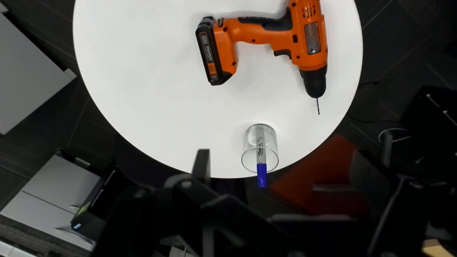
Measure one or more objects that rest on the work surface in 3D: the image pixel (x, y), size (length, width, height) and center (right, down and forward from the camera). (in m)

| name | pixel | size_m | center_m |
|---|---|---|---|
| clear glass cup | [260, 144] | [0.087, 0.079, 0.086] | [0.076, 0.041, 0.615] |

